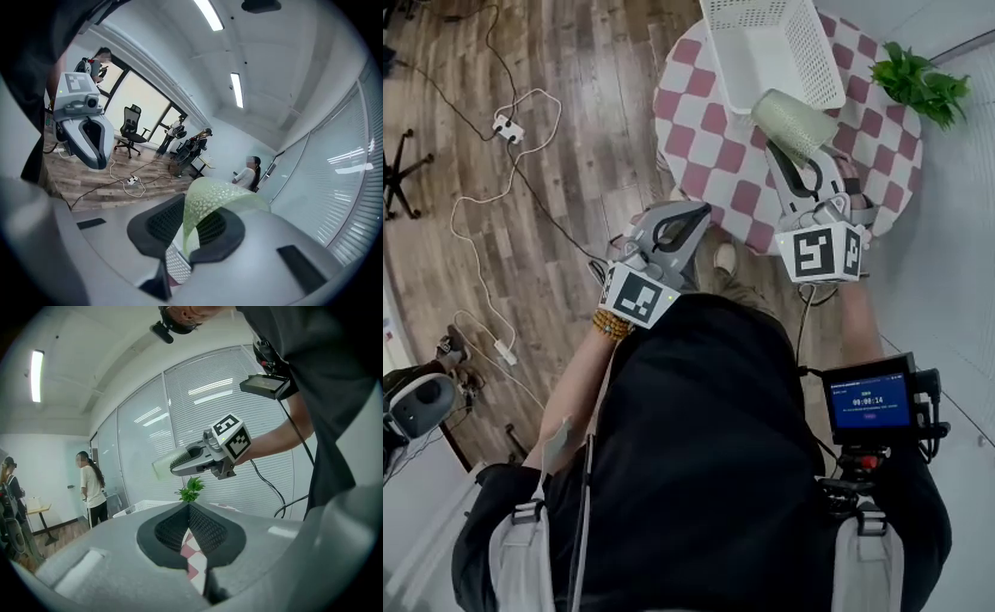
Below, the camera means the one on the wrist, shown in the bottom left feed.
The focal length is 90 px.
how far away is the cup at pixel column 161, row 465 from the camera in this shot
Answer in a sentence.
The range from the camera to the cup at pixel column 161, row 465 is 22 cm.
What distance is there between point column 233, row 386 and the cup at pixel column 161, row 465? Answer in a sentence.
The Euclidean distance from point column 233, row 386 to the cup at pixel column 161, row 465 measures 102 cm.
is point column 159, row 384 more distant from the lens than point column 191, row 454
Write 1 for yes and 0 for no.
1
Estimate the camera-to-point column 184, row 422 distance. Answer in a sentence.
The camera is separated from point column 184, row 422 by 90 cm.
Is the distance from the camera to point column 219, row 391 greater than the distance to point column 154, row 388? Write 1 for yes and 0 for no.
0
